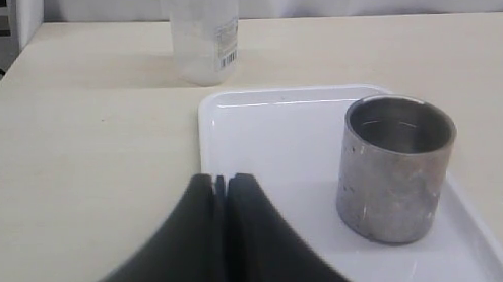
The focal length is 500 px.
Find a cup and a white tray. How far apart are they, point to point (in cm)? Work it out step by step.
Cup: pixel (397, 140), depth ≈ 37.1 cm
White tray: pixel (451, 279), depth ≈ 32.1 cm
Gap in the image plane ≈ 8.6 cm
Depth gap = 37.1 − 32.1 = 5.0 cm
Distance = √(gap in the image plane² + depth gap²) = √(8.6² + 5.0²) = 9.9 cm
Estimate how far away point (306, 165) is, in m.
0.418
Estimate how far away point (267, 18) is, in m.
0.688
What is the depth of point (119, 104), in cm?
50.6
